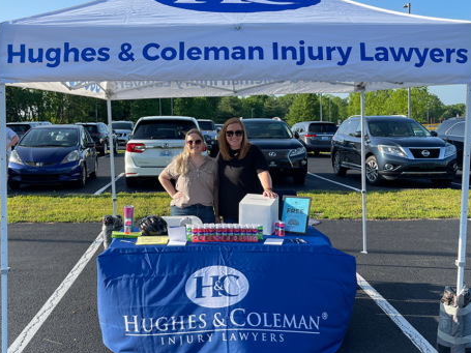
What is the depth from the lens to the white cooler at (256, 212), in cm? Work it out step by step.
Opposite edges: (264, 196), (264, 234)
Physical size across the line of sight ≈ 29.1 cm
Size in pixels = 234 − 196 = 38 px
Focal length ≈ 490 px
Distance from the camera = focal length × physical size / size in pixels = 490 × 29.1 / 38 = 375.2 cm
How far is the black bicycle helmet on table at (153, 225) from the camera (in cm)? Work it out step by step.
Opposite edges: (139, 225), (167, 225)
Physical size across the line of sight ≈ 21.3 cm
Size in pixels = 167 − 139 = 28 px
Distance from the camera = focal length × physical size / size in pixels = 490 × 21.3 / 28 = 372.8 cm
